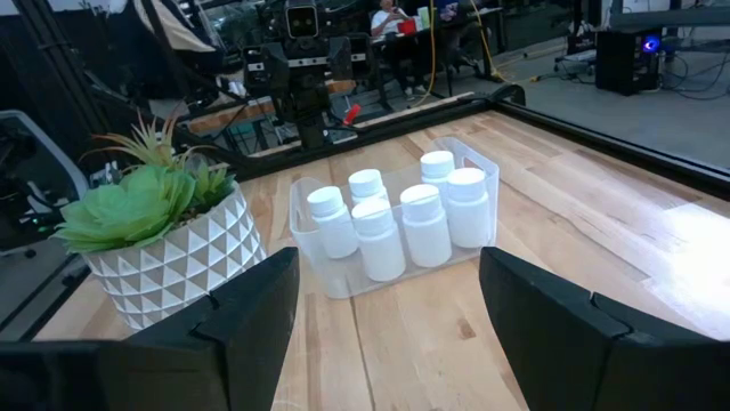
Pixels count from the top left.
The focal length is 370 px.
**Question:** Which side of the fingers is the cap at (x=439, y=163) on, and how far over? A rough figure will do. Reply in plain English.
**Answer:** 2 inches to the right or so.

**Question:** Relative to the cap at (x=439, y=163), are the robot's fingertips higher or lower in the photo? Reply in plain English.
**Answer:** The robot's fingertips are lower in the photo.

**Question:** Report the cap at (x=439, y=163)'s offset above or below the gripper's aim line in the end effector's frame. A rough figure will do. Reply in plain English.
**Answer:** In the end effector's frame, the vertical correction needed to align with the cap at (x=439, y=163) is 1 inch down.

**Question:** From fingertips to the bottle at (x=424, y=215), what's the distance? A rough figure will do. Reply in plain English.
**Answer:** Approximately 8 inches.

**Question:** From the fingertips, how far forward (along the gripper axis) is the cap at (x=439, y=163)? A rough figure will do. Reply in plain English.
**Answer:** Close to 9 inches.

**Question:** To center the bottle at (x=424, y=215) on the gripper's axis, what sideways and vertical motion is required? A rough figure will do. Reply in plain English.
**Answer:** It's 2 inches to the right and 2 inches down in the gripper's frame.

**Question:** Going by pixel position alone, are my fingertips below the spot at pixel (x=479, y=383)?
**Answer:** No.

